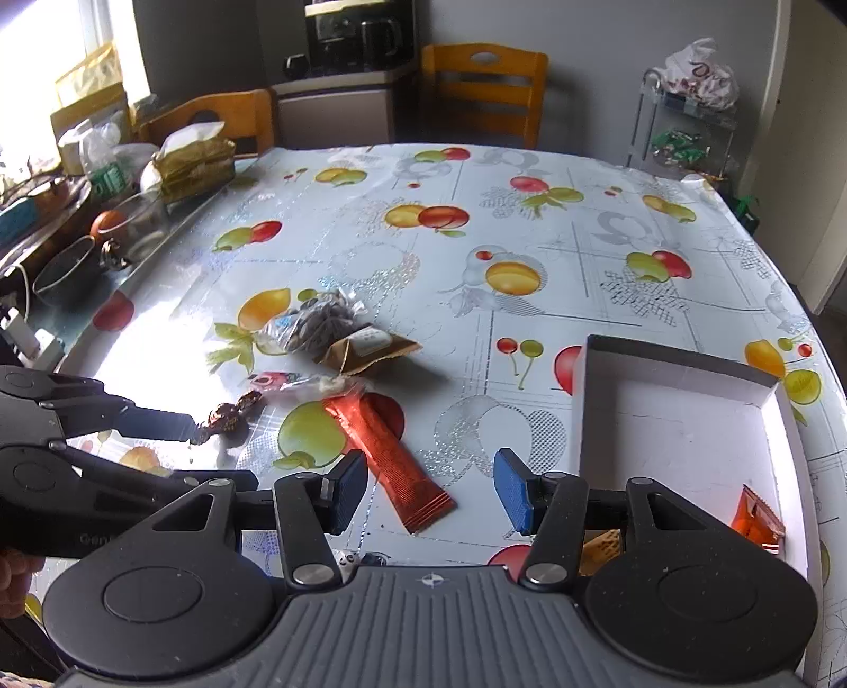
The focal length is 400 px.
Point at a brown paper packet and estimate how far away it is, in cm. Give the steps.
Position in the image: (370, 347)
Opposite edges: (324, 364), (400, 335)
Apparent span = sqrt((400 - 324)^2 + (364 - 335)^2) = 81 px
Actual span ≈ 6.2 cm
Distance from the camera = focal length * actual span / apparent span = 400 * 6.2 / 81 = 30.6 cm
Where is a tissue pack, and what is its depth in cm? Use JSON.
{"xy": [193, 164], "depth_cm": 50.5}
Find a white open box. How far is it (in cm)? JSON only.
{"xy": [683, 424], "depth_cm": 25.6}
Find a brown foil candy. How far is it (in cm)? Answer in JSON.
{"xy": [230, 413], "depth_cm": 27.0}
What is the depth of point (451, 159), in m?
0.580
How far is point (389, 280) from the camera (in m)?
0.379
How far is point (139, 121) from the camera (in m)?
0.698
